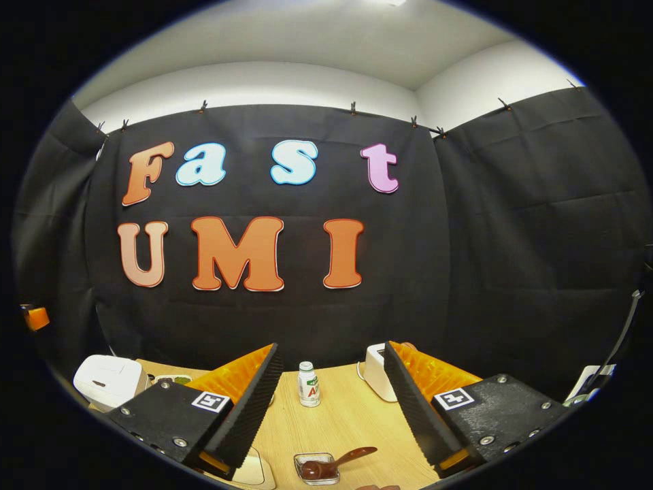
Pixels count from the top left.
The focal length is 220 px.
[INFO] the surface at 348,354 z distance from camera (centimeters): 85.9
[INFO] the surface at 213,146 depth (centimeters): 76.7
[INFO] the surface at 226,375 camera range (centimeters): 9.2
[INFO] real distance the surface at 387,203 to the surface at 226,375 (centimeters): 95.4
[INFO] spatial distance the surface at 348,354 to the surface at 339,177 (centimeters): 87.8
